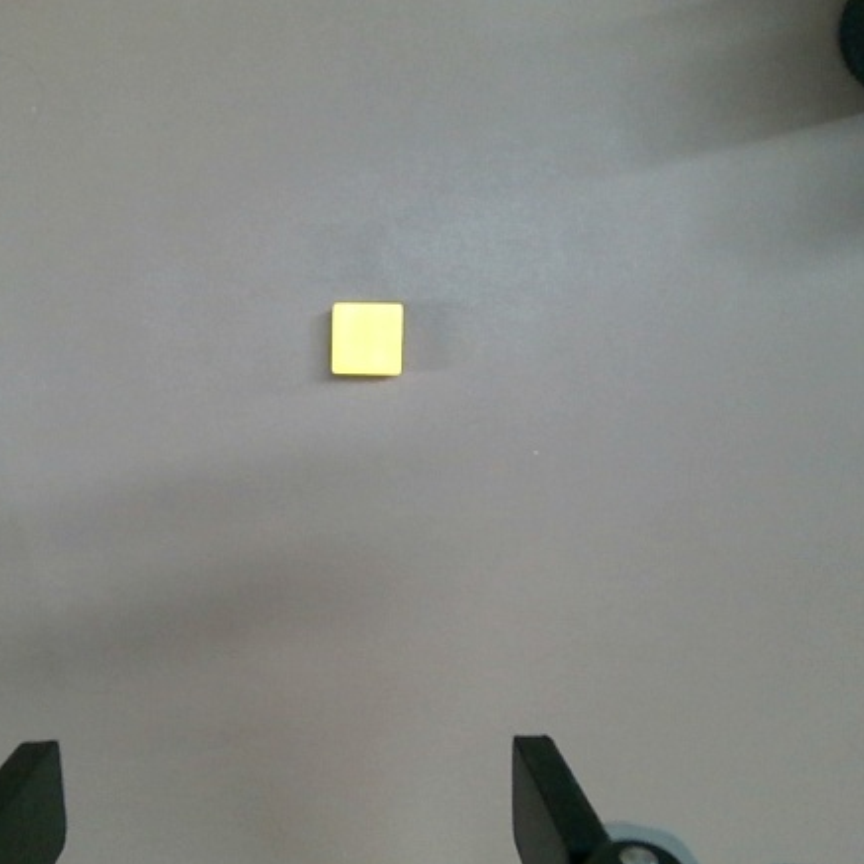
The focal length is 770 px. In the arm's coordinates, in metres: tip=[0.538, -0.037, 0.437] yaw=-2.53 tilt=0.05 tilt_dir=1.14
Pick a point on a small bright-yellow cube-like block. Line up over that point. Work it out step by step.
Small bright-yellow cube-like block: at (366, 331)
Where the gripper would land: (344, 470)
Offset right in the image ≈ 0.018 m
Offset up in the image ≈ 0.106 m
Image right, in the arm's axes = (cos(yaw), sin(yaw)) = (cos(-2.53), sin(-2.53)) = (-0.819, -0.574)
Image up, in the arm's axes = (-sin(yaw), cos(yaw)) = (0.574, -0.819)
Move = offset right × image right + offset up × image up = 0.018 × (-0.819, -0.574) + 0.106 × (0.574, -0.819) = (0.046, -0.097) m
New position = tip + move = (0.538, -0.037) + (0.046, -0.097) = (0.584, -0.134) m
Distance to move = √(0.046² + (-0.097)²) = 0.107 m
Lined up to begin with (within 0.02 m)? 0.107 ≥ 0.02, so no
